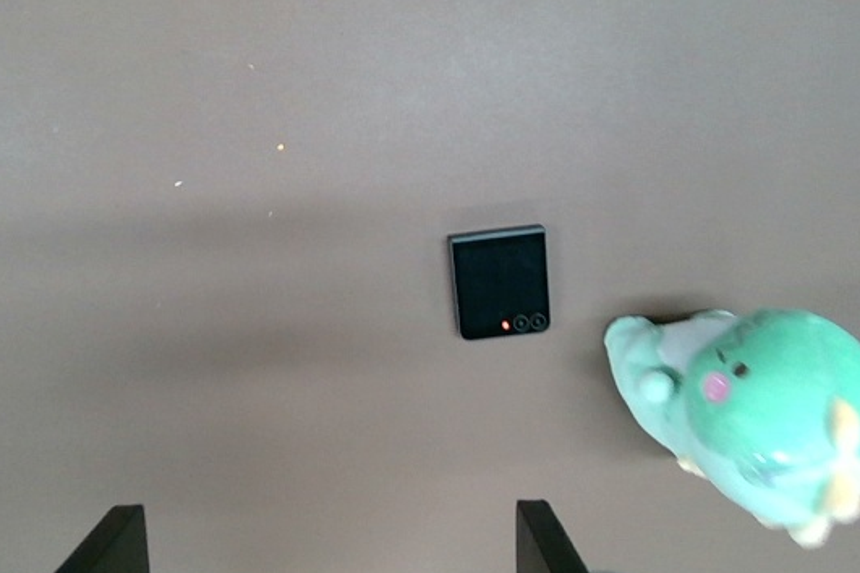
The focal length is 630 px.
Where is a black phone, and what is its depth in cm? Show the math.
Position in the image: (501, 274)
Edges: (496, 230), (506, 336)
Size in the image = √((506 − 496)² + (336 − 230)²) = 106 px
Physical size ≈ 8.4 cm
Distance from the camera = focal length × physical size / size in the image = 630 × 8.4 / 106 = 49.9 cm
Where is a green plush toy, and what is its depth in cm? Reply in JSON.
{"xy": [766, 403], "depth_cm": 33.1}
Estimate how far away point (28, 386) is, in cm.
50.8
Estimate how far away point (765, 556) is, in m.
0.540
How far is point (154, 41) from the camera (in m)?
0.445
